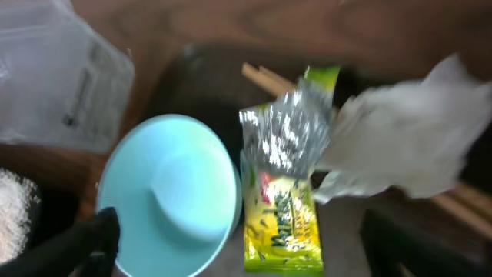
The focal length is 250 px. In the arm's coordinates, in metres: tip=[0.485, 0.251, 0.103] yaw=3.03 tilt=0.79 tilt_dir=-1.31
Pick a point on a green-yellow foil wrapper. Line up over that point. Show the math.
Green-yellow foil wrapper: pixel (280, 208)
Where the gripper would land: (290, 222)
Error right in the image ≈ -0.007 m
Error up in the image ≈ 0.009 m
Image right, in the arm's axes = (cos(yaw), sin(yaw)) = (cos(3.03), sin(3.03)) = (-0.994, 0.111)
Image up, in the arm's axes = (-sin(yaw), cos(yaw)) = (-0.111, -0.994)
Move = error right × image right + error up × image up = -0.007 × (-0.994, 0.111) + 0.009 × (-0.111, -0.994) = (0.006, -0.010) m
Goal = tip + move = (0.485, 0.251) + (0.006, -0.010) = (0.491, 0.241) m
Length of the move = √(0.006² + (-0.010)²) = 0.012 m
Lined up before moving (within 0.02 m)? 0.012 < 0.02, so yes
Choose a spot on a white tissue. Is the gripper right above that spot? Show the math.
White tissue: pixel (407, 146)
Where the gripper would land: (290, 222)
Error right in the image ≈ 0.077 m
Error up in the image ≈ 0.044 m
Image right, in the arm's axes = (cos(yaw), sin(yaw)) = (cos(3.03), sin(3.03)) = (-0.994, 0.111)
Image up, in the arm's axes = (-sin(yaw), cos(yaw)) = (-0.111, -0.994)
Move = error right × image right + error up × image up = 0.077 × (-0.994, 0.111) + 0.044 × (-0.111, -0.994) = (-0.081, -0.035) m
Goal = tip + move = (0.485, 0.251) + (-0.081, -0.035) = (0.404, 0.216) m
Length of the move = √((-0.081)² + (-0.035)²) = 0.088 m
Lined up (within 0.02 m)? 0.088 ≥ 0.02, so no
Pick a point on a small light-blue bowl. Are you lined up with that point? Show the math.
Small light-blue bowl: pixel (170, 193)
Where the gripper would land: (290, 222)
Error right in the image ≈ -0.109 m
Error up in the image ≈ 0.023 m
Image right, in the arm's axes = (cos(yaw), sin(yaw)) = (cos(3.03), sin(3.03)) = (-0.994, 0.111)
Image up, in the arm's axes = (-sin(yaw), cos(yaw)) = (-0.111, -0.994)
Move = error right × image right + error up × image up = -0.109 × (-0.994, 0.111) + 0.023 × (-0.111, -0.994) = (0.106, -0.035) m
Goal = tip + move = (0.485, 0.251) + (0.106, -0.035) = (0.591, 0.216) m
Length of the move = √(0.106² + (-0.035)²) = 0.112 m
Lined up (within 0.02 m)? 0.112 ≥ 0.02, so no
